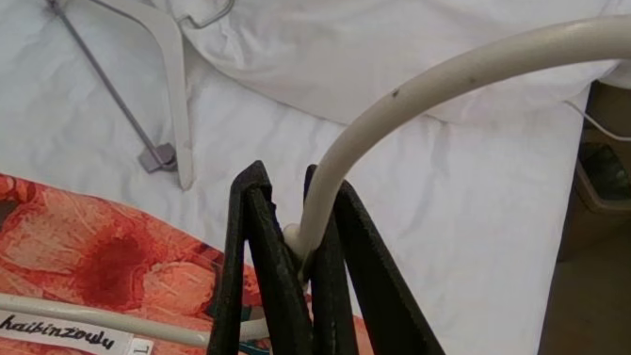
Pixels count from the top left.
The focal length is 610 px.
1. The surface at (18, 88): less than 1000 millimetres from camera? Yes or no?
yes
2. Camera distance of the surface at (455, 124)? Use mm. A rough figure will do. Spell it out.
one thousand twenty-two millimetres
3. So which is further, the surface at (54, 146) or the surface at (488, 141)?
the surface at (488, 141)
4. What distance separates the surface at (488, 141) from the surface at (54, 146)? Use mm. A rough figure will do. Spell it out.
six hundred seventy-four millimetres
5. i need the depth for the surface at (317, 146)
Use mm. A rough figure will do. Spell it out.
nine hundred seventeen millimetres
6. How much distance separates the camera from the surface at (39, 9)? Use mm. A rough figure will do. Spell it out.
nine hundred nineteen millimetres
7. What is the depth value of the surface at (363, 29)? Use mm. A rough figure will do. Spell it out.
eight hundred sixty millimetres
